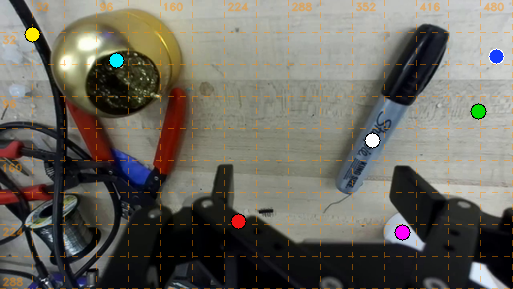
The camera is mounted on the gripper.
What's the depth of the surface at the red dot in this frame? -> 9.8 cm
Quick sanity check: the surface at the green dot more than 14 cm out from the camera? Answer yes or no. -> yes
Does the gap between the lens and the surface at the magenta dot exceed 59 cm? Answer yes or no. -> no
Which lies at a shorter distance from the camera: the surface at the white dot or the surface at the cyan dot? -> the surface at the cyan dot
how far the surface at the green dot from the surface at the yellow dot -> 34.0 cm
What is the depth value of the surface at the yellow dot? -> 22.4 cm
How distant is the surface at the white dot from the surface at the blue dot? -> 9.5 cm
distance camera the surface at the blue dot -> 19.8 cm
